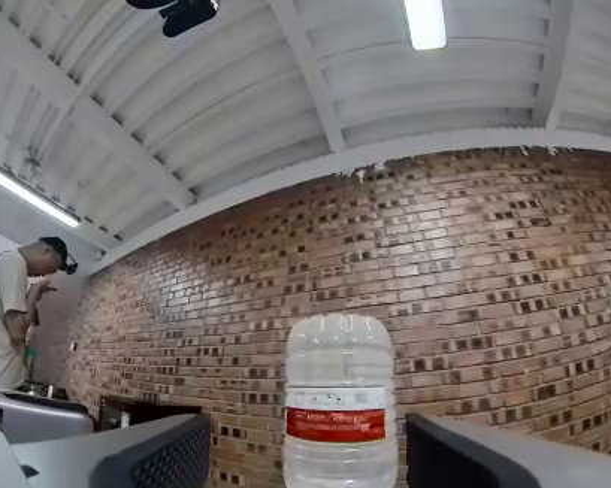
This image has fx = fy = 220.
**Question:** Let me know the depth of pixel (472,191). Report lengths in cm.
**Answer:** 112.4 cm

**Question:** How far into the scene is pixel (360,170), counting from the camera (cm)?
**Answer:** 148.4 cm

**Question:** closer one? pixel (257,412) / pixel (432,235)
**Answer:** pixel (257,412)

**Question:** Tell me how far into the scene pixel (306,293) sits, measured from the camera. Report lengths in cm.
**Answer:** 110.8 cm

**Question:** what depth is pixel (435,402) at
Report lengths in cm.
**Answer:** 64.8 cm

